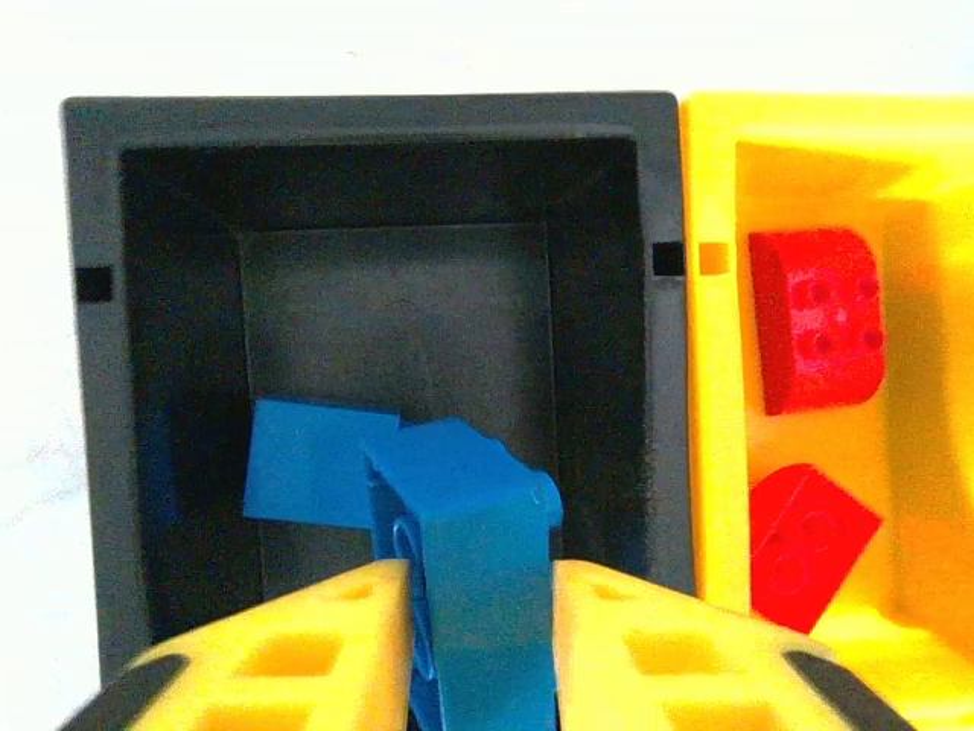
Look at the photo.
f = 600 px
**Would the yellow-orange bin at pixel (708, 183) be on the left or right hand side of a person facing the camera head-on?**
Left

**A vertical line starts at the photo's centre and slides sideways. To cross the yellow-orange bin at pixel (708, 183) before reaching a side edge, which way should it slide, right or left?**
Right

